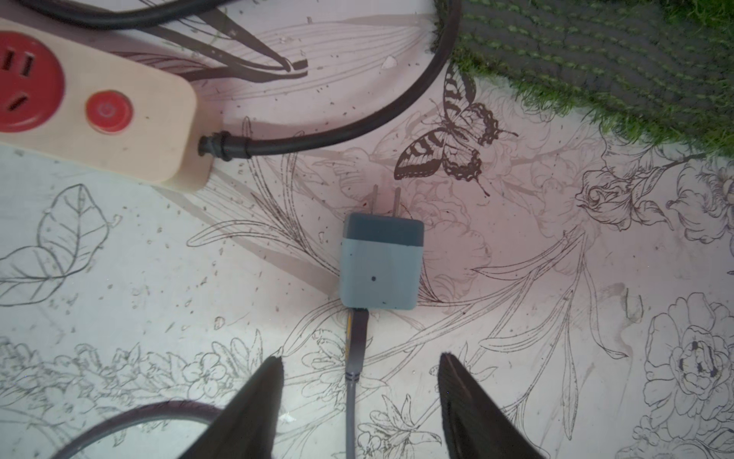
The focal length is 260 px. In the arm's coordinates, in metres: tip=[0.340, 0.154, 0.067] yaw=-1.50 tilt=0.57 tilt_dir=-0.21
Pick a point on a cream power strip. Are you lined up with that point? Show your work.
Cream power strip: pixel (90, 109)
Where the gripper would land: (347, 332)
Gap right in the image: about -0.110 m
Gap up in the image: about 0.094 m
Image right, in the arm's axes = (cos(yaw), sin(yaw)) = (cos(-1.50), sin(-1.50)) = (0.071, -0.997)
Image up, in the arm's axes = (-sin(yaw), cos(yaw)) = (0.997, 0.071)
Move = gap right * image right + gap up * image up = -0.110 * (0.071, -0.997) + 0.094 * (0.997, 0.071) = (0.086, 0.116) m
New position = tip + move = (0.340, 0.154) + (0.086, 0.116) = (0.426, 0.270) m
Distance to move = sqrt(0.086^2 + 0.116^2) = 0.144 m
Lined up (within 0.02 m)? 0.144 >= 0.02, so no
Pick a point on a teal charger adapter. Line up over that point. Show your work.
Teal charger adapter: pixel (380, 265)
Where the gripper would land: (347, 332)
Gap right in the image: about 0.015 m
Gap up in the image: about 0.035 m
Image right, in the arm's axes = (cos(yaw), sin(yaw)) = (cos(-1.50), sin(-1.50)) = (0.071, -0.997)
Image up, in the arm's axes = (-sin(yaw), cos(yaw)) = (0.997, 0.071)
Move = gap right * image right + gap up * image up = 0.015 * (0.071, -0.997) + 0.035 * (0.997, 0.071) = (0.036, -0.012) m
New position = tip + move = (0.340, 0.154) + (0.036, -0.012) = (0.376, 0.142) m
Distance to move = sqrt(0.036^2 + (-0.012)^2) = 0.038 m
Lined up to begin with (within 0.02 m)? 0.038 >= 0.02, so no
